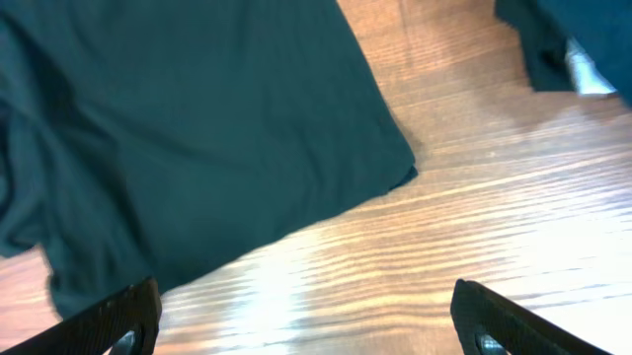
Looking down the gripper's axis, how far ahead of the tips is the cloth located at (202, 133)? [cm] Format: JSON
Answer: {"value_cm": 28.1}
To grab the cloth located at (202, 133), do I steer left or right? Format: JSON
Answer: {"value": "left"}
